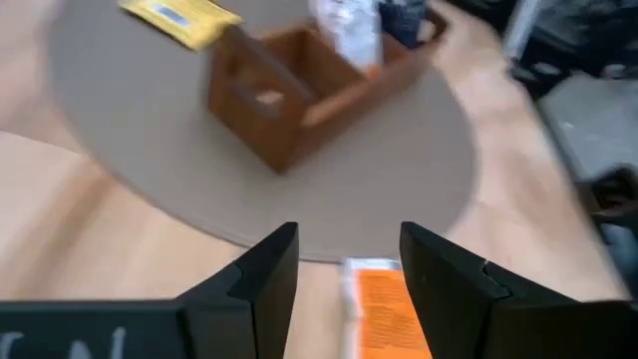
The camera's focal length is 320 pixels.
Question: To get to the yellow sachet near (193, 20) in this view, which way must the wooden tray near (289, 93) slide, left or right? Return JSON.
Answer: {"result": "left"}

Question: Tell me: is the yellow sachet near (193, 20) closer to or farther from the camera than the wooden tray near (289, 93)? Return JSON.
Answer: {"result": "farther"}

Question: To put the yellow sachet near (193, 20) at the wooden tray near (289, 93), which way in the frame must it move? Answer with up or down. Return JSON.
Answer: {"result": "down"}

